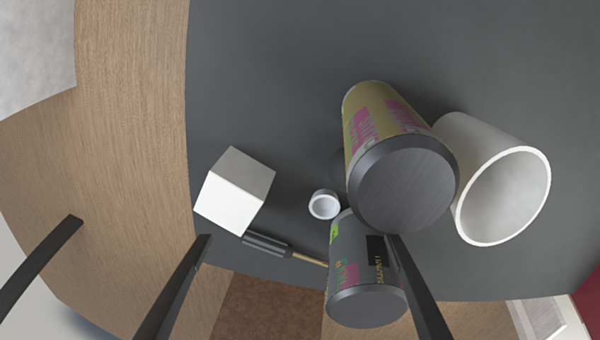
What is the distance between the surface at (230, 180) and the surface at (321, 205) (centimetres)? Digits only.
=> 10.5
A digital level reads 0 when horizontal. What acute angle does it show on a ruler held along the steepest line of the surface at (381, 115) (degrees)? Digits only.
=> 90
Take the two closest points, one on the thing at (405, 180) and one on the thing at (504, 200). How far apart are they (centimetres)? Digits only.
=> 2.3
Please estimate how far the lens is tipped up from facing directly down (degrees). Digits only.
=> 30
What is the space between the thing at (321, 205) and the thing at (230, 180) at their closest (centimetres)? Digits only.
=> 4.4
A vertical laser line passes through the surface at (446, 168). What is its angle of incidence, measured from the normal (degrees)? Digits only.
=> 0
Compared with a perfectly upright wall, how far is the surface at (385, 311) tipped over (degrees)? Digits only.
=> 90
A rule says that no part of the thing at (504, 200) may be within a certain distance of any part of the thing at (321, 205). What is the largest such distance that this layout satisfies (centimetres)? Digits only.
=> 10.0
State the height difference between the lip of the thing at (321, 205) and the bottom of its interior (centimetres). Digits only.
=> 1.1
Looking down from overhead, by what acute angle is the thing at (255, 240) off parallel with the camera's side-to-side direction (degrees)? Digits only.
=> 21
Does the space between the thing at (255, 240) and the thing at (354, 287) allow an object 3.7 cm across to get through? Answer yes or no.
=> no
